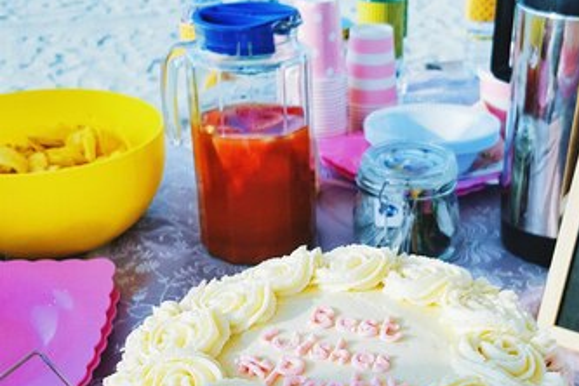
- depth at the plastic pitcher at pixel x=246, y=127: 43 inches.
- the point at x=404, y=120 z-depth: 50 inches.
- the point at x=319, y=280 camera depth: 35 inches.
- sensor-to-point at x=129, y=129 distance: 49 inches.
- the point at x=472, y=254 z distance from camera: 45 inches.
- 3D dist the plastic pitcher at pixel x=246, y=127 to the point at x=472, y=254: 9 inches.
